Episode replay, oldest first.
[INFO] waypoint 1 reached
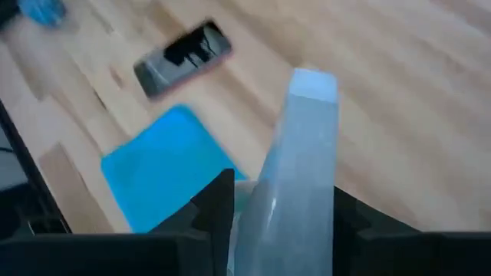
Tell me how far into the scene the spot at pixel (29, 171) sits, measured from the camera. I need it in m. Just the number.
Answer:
0.376
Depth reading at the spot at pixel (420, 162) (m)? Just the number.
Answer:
0.280
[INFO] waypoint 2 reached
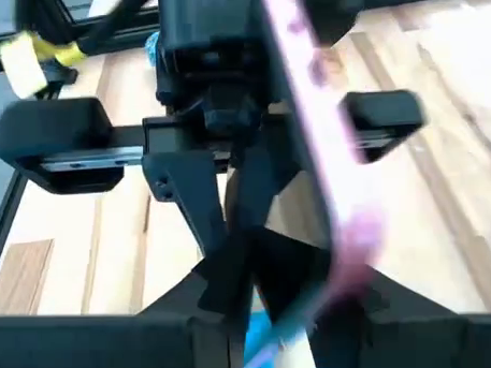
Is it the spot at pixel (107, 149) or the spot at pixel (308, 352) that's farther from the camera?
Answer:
spot at pixel (308, 352)
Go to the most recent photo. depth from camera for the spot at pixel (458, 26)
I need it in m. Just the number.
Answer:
0.455
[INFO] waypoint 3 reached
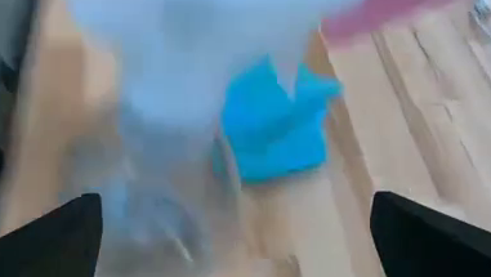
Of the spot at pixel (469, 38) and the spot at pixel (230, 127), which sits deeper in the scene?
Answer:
spot at pixel (469, 38)
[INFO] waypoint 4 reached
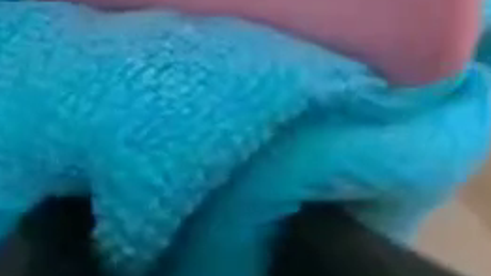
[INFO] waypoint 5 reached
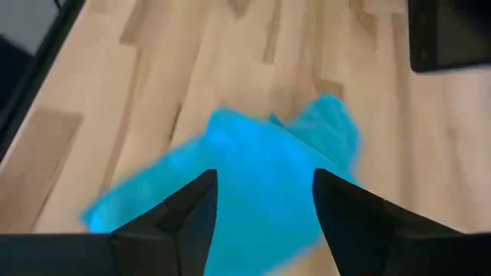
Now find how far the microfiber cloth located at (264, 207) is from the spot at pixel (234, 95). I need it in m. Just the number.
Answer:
0.129
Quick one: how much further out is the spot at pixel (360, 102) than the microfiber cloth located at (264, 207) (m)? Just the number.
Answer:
0.091
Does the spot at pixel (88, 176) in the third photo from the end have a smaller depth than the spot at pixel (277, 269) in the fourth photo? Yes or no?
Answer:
No
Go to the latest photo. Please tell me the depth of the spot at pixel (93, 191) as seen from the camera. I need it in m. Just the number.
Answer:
0.218
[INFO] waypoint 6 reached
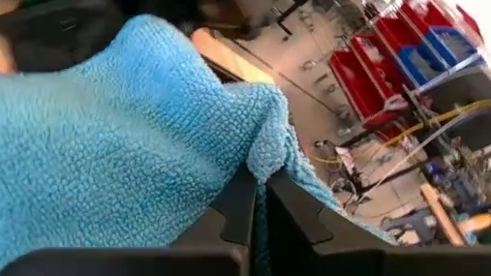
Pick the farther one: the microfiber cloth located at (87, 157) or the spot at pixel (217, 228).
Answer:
microfiber cloth located at (87, 157)
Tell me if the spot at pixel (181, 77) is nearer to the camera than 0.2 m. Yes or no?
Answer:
Yes
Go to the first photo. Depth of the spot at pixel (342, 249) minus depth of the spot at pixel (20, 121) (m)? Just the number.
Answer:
-0.344
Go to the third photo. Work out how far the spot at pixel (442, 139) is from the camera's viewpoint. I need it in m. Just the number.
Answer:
0.467
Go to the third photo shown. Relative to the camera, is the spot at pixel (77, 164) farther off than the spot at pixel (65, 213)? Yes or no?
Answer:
Yes
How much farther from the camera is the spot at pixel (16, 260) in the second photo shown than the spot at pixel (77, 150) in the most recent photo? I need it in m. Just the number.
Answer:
0.211
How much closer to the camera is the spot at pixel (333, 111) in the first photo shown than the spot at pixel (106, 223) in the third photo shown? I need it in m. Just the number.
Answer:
0.226
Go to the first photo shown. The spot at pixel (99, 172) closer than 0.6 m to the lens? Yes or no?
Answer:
Yes
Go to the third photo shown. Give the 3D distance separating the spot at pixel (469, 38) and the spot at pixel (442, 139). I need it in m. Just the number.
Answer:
0.227
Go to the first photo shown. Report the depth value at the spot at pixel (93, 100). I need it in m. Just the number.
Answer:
0.399
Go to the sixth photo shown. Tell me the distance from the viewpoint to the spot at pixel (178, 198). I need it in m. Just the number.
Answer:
0.101
